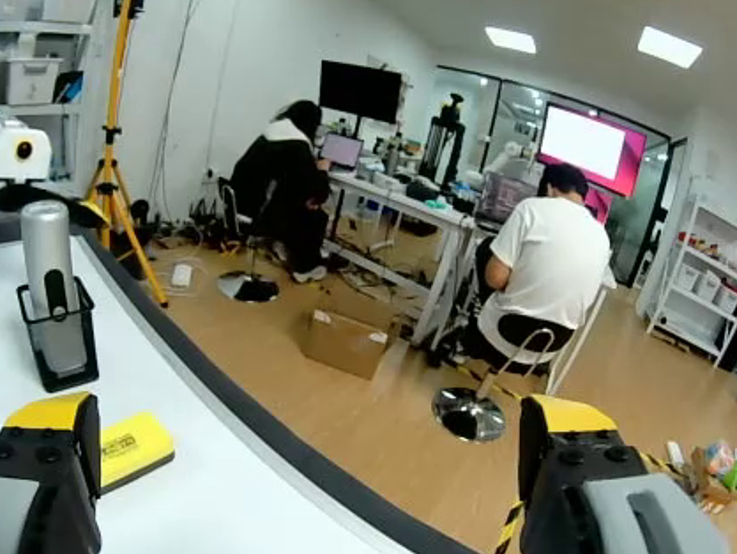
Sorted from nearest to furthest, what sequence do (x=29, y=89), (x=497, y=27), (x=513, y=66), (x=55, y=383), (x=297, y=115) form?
(x=55, y=383)
(x=29, y=89)
(x=297, y=115)
(x=497, y=27)
(x=513, y=66)

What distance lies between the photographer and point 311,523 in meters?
0.27

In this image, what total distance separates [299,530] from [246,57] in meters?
3.18

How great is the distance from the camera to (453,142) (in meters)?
4.76

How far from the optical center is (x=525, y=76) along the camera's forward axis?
471.9 cm

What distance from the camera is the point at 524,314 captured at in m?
1.20

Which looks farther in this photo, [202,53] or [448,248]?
[202,53]

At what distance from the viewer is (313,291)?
7.637 feet

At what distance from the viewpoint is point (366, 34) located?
3649 mm

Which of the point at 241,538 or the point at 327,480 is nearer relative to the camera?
the point at 241,538

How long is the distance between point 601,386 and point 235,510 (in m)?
2.61

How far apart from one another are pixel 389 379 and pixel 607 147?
163.9cm

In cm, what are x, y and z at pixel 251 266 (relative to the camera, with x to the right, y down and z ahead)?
(-75.0, -6.3, 232.5)

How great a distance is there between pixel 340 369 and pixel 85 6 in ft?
7.16

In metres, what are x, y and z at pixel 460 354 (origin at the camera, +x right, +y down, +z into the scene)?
(0.525, 0.441, 2.040)

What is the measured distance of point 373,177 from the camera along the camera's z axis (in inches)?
80.19

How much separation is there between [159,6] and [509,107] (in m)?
4.94

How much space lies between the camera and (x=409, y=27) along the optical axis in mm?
4311

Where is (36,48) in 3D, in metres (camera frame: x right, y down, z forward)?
(-1.606, -1.109, 1.013)

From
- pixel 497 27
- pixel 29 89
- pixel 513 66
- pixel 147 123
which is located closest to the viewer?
pixel 29 89

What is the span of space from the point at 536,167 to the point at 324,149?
1.59m

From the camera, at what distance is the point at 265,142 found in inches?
69.99
